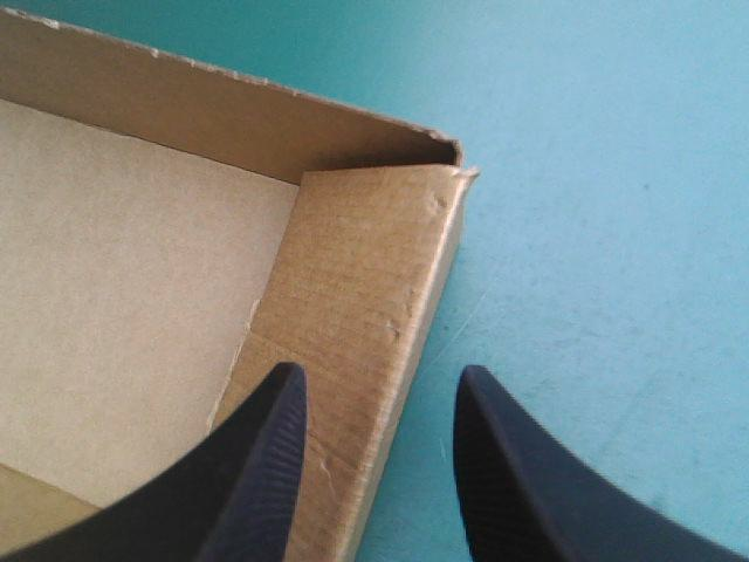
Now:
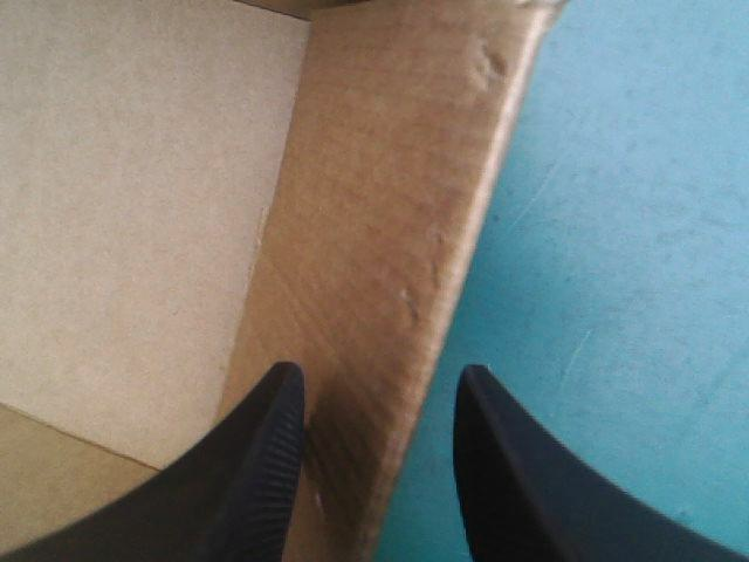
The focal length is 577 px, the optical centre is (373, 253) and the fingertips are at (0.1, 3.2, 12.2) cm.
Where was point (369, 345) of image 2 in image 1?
[363, 358]
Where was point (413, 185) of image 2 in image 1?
[393, 266]
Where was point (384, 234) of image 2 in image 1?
[372, 295]
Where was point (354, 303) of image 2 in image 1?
[349, 339]
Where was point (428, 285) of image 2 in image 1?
[405, 316]
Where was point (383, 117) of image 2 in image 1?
[369, 231]
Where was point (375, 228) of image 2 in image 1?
[365, 293]
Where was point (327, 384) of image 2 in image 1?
[327, 392]
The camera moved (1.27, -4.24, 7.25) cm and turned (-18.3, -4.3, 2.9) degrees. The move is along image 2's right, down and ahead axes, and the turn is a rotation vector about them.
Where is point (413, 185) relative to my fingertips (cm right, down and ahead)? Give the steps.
Match in image 1: (393, 266)
Lens distortion: small
Without the rotation = (393, 266) rotated by (18.3, 4.3, -2.9) degrees = (435, 74)
Disparity in y = 74 − 185 = -111 px
Pixels from centre = 74 − 253 = -179 px
Depth = (focal length × move down − pixels from centre × move ahead) ÷ disparity = (577 × (-4.24) − (-179) × 7.25) ÷ (-111) = (-2446.48 − (-1297.75)) ÷ (-111) = -1148.73 ÷ (-111) = 10.3 cm
Right of the camera = (x − centre x) × depth ÷ focal length = (413 − 373) × 10.3 ÷ 577 = 0.7 cm
Down from the camera = (y − centre y) × depth ÷ focal length = (185 − 253) × 10.3 ÷ 577 = -1.2 cm
Offset = (right, down, depth) − fingertips = (0.7, -1.2, 10.3) − (0.1, 3.2, 12.2) = (0.6, -4.4, -1.9) cm
Between the fingers? no
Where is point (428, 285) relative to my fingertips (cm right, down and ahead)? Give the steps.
Match in image 1: (405, 316)
Lens distortion: small
Without the rotation = (405, 316) rotated by (18.3, 4.3, -2.9) degrees = (448, 127)
Disparity in y = 127 − 285 = -158 px
Pixels from centre = 127 − 253 = -126 px
Depth = (focal length × move down − pixels from centre × move ahead) ÷ disparity = (577 × (-4.24) − (-126) × 7.25) ÷ (-158) = (-2446.48 − (-913.5)) ÷ (-158) = -1532.98 ÷ (-158) = 9.7 cm
Right of the camera = (x − centre x) × depth ÷ focal length = (428 − 373) × 9.7 ÷ 577 = 0.9 cm
Down from the camera = (y − centre y) × depth ÷ focal length = (285 − 253) × 9.7 ÷ 577 = 0.5 cm
Offset = (right, down, depth) − fingertips = (0.9, 0.5, 9.7) − (0.1, 3.2, 12.2) = (0.8, -2.7, -2.5) cm
Between the fingers? no
